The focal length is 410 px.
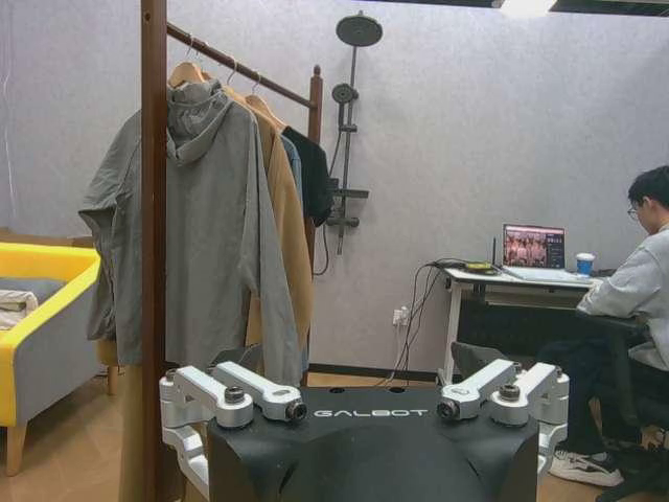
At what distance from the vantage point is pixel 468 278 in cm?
192.1

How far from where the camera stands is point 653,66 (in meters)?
2.25

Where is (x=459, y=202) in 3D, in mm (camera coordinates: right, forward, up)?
(712, 2380, 316)

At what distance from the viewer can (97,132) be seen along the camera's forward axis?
2.53m

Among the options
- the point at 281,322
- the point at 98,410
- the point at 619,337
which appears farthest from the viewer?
the point at 98,410

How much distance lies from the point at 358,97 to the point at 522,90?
0.92 meters

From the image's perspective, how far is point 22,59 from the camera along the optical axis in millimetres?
2498

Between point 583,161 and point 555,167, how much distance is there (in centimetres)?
16.1

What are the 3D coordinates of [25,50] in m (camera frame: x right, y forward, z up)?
(-1.896, 2.491, 1.260)

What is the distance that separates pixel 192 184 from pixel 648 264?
55.93 inches

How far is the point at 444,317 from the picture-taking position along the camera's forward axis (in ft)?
8.01

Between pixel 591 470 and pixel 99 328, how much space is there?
1.80 meters

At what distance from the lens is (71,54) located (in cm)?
248.2

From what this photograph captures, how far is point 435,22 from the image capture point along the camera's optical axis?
7.431 feet

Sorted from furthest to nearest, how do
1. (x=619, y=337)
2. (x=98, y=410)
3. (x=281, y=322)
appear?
(x=98, y=410)
(x=619, y=337)
(x=281, y=322)

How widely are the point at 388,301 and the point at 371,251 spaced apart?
319 millimetres

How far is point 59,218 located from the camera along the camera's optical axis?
260.7 cm

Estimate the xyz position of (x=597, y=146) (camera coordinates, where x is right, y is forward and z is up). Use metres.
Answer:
(1.479, 2.312, 0.624)

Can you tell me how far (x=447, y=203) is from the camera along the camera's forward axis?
2.38 metres

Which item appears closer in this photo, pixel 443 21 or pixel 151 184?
pixel 151 184

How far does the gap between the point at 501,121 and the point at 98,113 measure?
240.9 centimetres

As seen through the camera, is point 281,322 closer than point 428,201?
Yes
